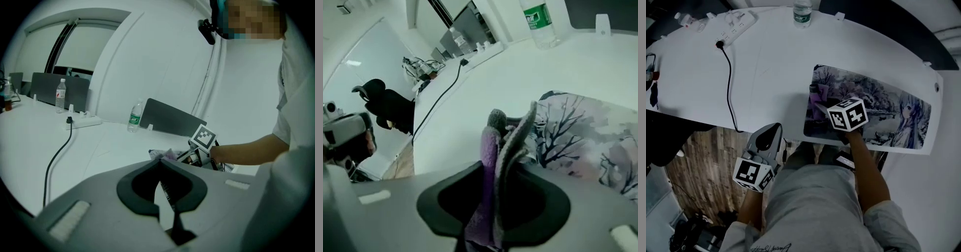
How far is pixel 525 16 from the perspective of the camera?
0.185m

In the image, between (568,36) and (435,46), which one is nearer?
(568,36)

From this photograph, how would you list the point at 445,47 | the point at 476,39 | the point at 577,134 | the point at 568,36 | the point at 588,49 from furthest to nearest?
the point at 445,47
the point at 476,39
the point at 568,36
the point at 588,49
the point at 577,134

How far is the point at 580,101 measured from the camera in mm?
115

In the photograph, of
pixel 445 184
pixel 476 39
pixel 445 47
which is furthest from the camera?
pixel 445 47

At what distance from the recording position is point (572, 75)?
0.464 ft

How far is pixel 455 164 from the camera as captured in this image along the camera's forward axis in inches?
7.80

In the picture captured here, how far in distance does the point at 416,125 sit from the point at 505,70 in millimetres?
426

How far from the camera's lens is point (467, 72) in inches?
18.94

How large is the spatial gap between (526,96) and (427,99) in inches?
23.25

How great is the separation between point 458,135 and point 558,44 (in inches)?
14.07

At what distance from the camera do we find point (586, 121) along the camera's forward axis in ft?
0.329

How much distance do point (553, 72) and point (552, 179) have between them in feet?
0.671

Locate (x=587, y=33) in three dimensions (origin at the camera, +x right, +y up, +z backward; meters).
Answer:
(0.294, 0.250, -0.154)

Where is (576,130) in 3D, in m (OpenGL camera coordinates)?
(0.115, -0.010, -0.105)

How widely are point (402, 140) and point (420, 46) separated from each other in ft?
7.285

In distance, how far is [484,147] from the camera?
0.106 m

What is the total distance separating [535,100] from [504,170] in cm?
13.1

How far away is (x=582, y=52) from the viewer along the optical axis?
14.6 cm

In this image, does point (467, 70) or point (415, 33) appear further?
point (415, 33)

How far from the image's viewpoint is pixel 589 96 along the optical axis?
0.355 feet

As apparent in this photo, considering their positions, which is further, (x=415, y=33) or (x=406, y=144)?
(x=406, y=144)

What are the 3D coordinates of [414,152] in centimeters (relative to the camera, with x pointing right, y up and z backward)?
(-20.2, -8.4, -32.4)
